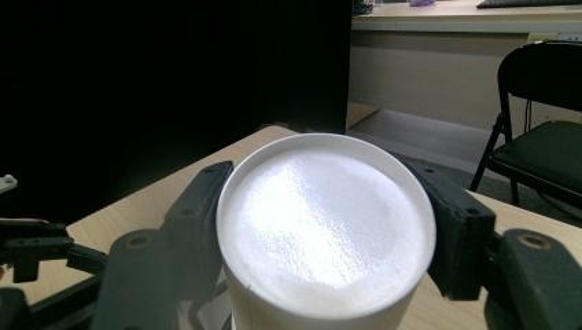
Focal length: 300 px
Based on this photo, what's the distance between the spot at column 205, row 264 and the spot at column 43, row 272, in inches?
18.8 inches.

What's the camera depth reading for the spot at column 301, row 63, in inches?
47.0 inches.

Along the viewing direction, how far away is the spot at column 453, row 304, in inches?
11.9 inches.

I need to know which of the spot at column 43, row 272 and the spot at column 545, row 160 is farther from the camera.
The spot at column 545, row 160.

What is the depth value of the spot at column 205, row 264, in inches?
2.9 inches.

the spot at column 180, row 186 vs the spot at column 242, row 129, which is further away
The spot at column 242, row 129.

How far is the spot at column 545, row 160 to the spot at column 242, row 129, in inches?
37.6 inches.

